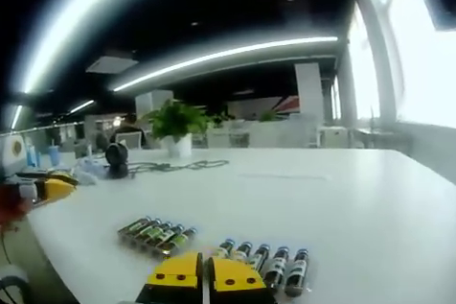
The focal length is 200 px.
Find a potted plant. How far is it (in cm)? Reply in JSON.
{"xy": [178, 120], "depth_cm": 104.1}
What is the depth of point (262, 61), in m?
4.64
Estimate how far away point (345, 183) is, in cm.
44.1
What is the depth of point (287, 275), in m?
0.19
